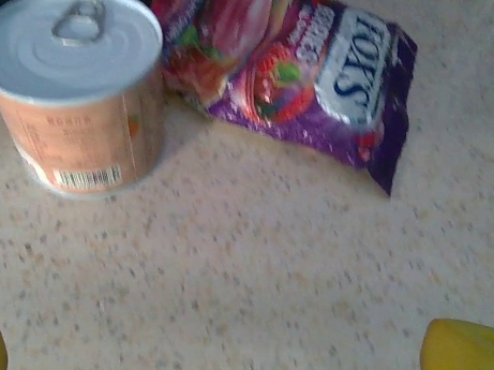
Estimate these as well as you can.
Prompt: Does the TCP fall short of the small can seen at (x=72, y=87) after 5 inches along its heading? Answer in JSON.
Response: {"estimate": false}

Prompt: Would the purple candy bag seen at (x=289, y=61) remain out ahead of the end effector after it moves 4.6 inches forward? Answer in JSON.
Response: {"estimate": true}

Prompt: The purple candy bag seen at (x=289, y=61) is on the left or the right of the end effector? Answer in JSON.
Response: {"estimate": "right"}

